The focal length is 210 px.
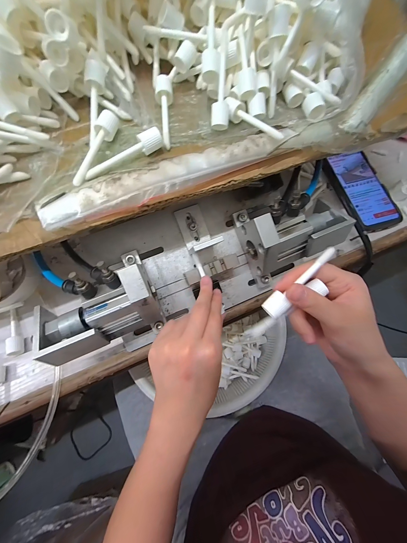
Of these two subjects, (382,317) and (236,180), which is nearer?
(236,180)

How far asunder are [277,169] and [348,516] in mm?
336

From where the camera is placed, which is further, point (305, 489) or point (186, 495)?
point (186, 495)

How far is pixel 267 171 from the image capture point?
22.6 centimetres

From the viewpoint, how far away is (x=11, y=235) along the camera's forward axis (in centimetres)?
19.6

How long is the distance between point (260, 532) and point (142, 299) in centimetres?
26.7

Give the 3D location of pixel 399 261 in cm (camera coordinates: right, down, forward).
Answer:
(106.1, -5.4, 116.0)

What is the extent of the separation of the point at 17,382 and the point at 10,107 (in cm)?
31.5

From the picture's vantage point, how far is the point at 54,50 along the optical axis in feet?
0.638

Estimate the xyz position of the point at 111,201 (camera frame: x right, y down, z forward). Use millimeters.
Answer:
(-82, -62, 192)

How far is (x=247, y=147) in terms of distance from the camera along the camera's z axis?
8.24 inches

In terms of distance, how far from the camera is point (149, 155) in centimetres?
21.8

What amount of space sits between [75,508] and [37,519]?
0.084 metres

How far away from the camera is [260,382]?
0.454m

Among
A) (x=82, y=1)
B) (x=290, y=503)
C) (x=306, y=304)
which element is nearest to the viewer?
(x=306, y=304)

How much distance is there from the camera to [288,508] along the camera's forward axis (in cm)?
22.7

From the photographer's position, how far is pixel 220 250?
0.985 ft

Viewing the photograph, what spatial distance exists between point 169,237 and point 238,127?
151mm

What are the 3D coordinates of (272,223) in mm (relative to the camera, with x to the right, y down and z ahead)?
(77, -54, 239)

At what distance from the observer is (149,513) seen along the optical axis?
20.2cm

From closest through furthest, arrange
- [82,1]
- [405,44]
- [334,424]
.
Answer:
[82,1] < [405,44] < [334,424]

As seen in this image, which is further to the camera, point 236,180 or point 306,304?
point 236,180

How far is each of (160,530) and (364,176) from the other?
22.49 inches
